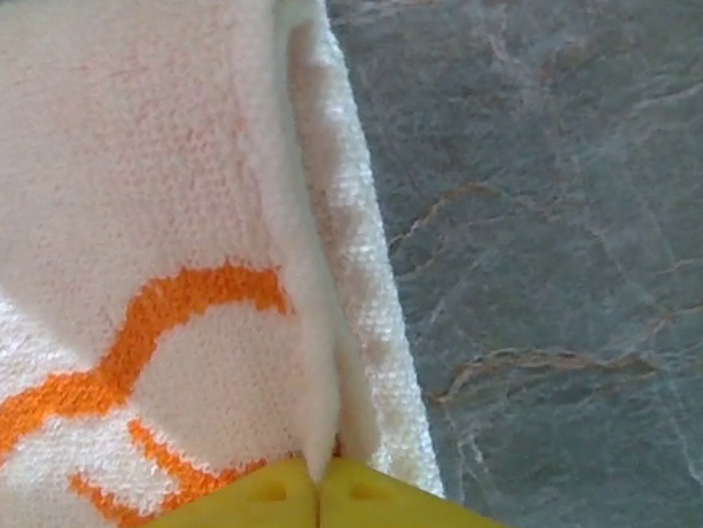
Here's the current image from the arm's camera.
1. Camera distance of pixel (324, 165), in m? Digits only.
0.091
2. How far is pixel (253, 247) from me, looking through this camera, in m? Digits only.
0.090
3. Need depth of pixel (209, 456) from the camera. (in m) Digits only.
0.097
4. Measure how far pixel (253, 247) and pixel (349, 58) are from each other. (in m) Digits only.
0.031
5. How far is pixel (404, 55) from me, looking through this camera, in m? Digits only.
0.091
